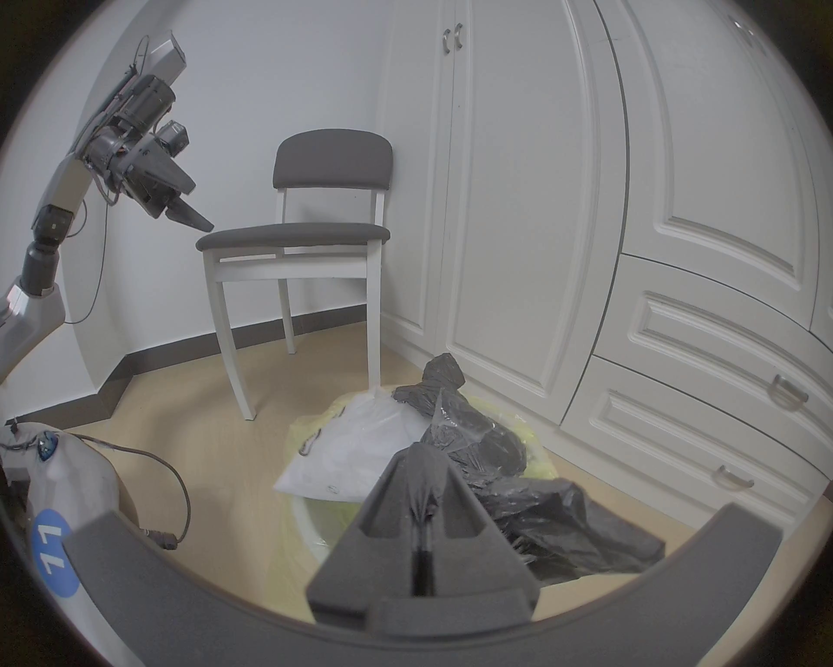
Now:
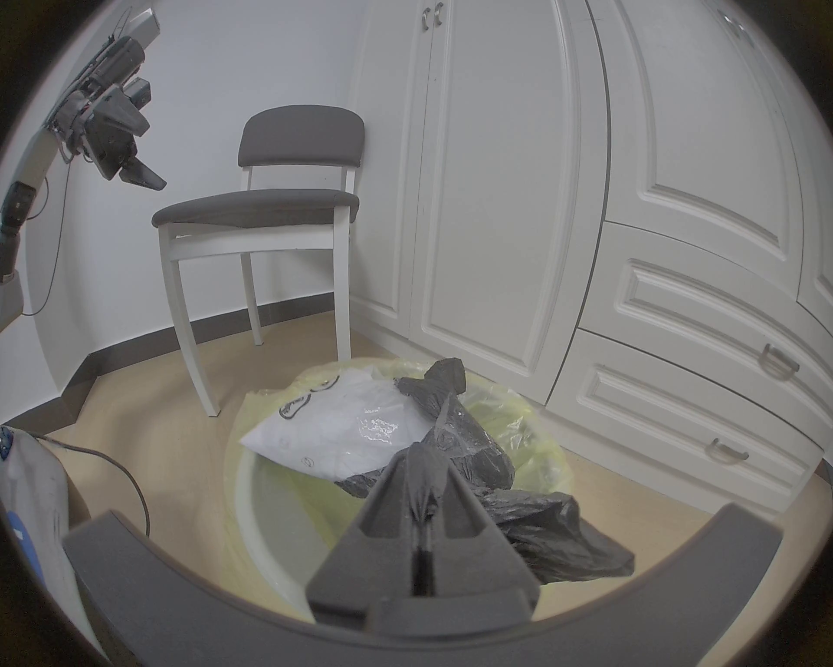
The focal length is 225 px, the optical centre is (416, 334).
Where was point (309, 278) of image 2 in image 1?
[339, 292]
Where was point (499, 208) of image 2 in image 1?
[520, 236]
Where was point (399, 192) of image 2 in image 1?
[426, 216]
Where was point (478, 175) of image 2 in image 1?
[501, 203]
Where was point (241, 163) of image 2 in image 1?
[276, 185]
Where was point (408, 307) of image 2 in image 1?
[434, 325]
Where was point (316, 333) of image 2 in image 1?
[346, 344]
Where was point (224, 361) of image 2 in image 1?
[259, 368]
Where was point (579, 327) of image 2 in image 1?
[594, 354]
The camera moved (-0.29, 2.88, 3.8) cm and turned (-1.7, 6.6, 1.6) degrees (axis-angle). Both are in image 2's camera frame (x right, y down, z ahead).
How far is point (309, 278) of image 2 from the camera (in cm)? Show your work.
Same point in image 1: (339, 292)
Lens distortion: too large to triangulate
Depth by eye ≈ 91.3 cm
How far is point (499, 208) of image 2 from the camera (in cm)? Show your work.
Same point in image 1: (520, 236)
Lens distortion: too large to triangulate
Depth by eye ≈ 38.1 cm
